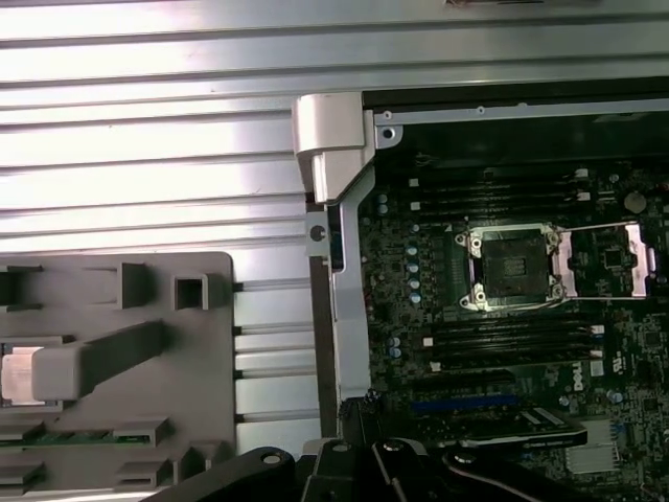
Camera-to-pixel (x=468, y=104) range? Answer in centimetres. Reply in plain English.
Approximately 21.8 cm.
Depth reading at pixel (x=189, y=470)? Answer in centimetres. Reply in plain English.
It's about 34.0 cm away.
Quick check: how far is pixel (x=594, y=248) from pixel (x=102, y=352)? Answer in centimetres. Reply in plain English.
Around 40.3 cm.
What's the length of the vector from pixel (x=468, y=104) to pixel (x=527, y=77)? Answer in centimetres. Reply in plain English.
The distance is about 22.5 cm.
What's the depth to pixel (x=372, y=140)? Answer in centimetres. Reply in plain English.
It's 21.8 cm away.
